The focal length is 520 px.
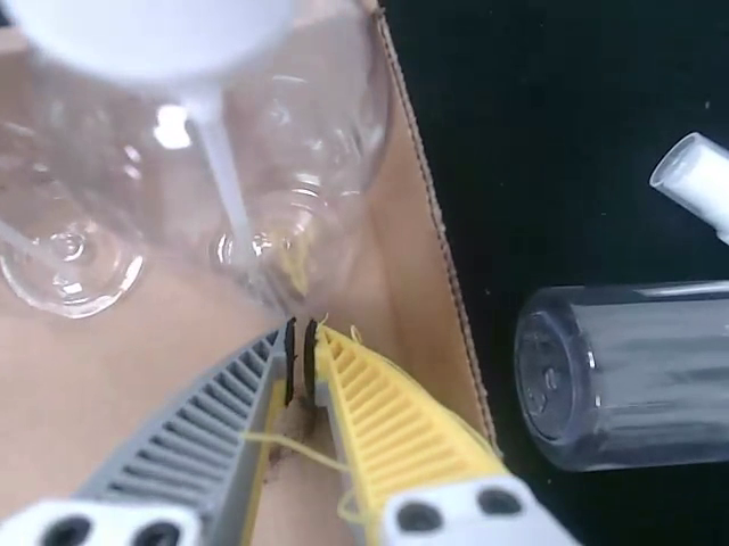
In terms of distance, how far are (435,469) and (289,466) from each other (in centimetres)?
6.1

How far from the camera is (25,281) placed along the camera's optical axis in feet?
0.481

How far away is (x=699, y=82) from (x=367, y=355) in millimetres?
146

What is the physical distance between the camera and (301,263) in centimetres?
14.7

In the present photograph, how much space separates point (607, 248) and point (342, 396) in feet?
0.318

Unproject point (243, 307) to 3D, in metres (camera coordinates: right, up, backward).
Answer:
(-0.031, -0.012, -0.147)

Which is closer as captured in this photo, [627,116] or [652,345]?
[652,345]

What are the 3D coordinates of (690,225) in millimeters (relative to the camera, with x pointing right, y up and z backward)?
(103, 12, -158)

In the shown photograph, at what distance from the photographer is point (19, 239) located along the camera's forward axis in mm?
148

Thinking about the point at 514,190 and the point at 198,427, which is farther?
the point at 514,190

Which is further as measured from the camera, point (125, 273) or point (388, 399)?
point (125, 273)

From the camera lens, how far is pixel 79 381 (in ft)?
0.464

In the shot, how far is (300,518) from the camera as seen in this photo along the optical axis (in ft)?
0.444

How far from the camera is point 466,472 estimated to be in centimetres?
8.7

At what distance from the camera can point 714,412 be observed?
11.1 cm

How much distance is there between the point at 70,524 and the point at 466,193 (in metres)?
0.128

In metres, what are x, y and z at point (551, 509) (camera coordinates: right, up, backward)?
(0.053, -0.065, -0.138)

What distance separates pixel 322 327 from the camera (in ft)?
0.442

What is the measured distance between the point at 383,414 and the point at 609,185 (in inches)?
4.23

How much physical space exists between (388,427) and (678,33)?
0.550ft

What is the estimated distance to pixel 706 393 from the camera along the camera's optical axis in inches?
4.36
